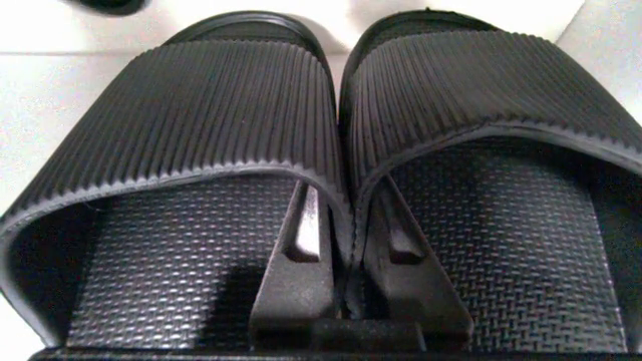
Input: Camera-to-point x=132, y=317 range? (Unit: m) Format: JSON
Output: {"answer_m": 0.122}
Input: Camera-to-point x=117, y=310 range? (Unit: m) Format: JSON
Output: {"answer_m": 0.122}
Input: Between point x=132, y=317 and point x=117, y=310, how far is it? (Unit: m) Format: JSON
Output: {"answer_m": 0.006}
